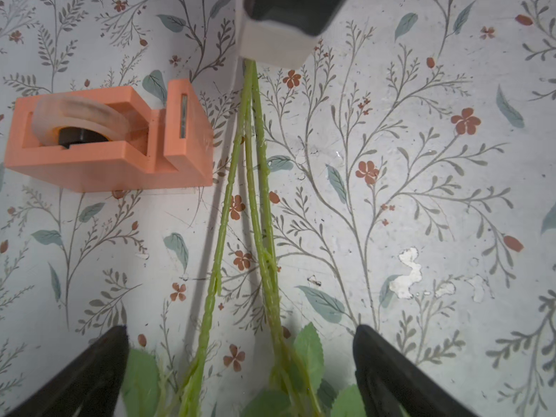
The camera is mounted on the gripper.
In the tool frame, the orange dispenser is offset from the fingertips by 2.6 inches to the left, 2.0 inches up and 2.3 inches forward.
